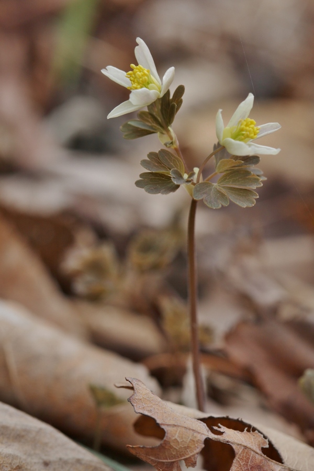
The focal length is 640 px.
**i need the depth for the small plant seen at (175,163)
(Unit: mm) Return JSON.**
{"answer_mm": 163}

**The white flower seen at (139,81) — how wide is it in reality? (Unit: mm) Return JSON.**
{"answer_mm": 18}

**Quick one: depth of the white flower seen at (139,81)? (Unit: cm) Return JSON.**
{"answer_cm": 16}

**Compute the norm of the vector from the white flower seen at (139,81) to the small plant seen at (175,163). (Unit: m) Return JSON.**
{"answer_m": 0.02}

